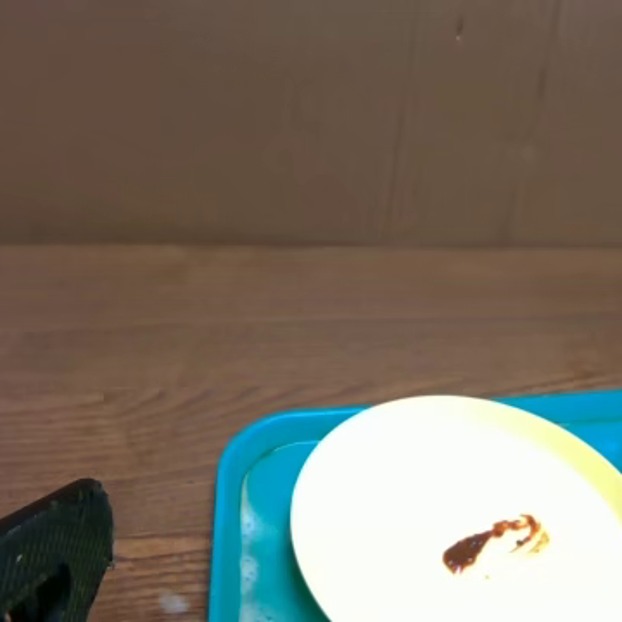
right shift needed to reach the foamy teal tray at column 615, row 417? True or false?
true

Suppose you drive the end effector forward by 20 in. Would you still come up short of the foamy teal tray at column 615, row 417? True or false?
false

